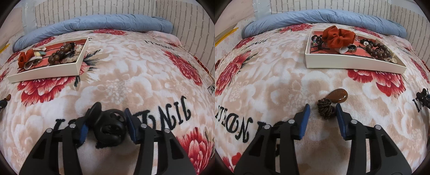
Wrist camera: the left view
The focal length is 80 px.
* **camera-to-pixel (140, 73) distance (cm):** 18.7
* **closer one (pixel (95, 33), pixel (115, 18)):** pixel (95, 33)
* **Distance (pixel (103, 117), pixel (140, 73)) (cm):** 14.4
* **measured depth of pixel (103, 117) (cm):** 9.5
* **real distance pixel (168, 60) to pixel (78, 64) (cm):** 33.8
